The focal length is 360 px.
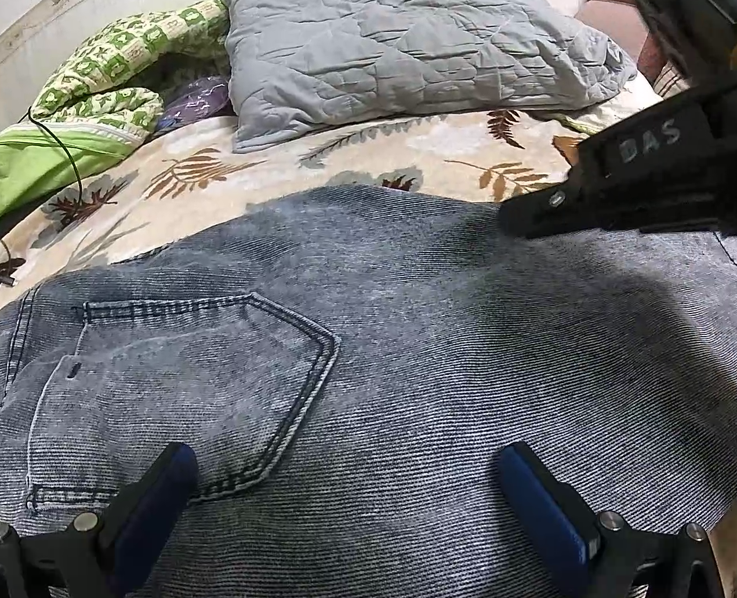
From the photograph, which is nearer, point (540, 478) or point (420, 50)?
point (540, 478)

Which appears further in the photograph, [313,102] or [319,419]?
[313,102]

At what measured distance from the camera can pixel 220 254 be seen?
18.5cm

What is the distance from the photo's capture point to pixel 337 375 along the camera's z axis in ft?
0.41

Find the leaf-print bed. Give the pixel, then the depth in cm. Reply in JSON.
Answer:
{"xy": [359, 149], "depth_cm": 36.2}

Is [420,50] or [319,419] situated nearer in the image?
[319,419]

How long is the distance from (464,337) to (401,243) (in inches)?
2.81

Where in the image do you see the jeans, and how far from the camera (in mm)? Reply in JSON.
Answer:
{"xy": [404, 385], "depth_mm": 119}

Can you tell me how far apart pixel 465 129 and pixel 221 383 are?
1.347ft

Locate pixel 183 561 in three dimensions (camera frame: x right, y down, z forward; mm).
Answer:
(-51, 71, 68)

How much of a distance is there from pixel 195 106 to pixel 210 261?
509 millimetres

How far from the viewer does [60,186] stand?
1.136 ft

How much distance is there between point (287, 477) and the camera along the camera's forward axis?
92 mm

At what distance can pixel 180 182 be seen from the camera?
0.35 meters

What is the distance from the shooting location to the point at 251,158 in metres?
0.38

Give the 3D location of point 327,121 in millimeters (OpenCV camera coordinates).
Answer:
(-50, -236, 427)

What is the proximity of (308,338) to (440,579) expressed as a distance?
0.10 meters

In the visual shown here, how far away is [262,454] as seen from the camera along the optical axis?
99mm

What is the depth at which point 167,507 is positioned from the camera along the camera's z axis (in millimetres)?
72
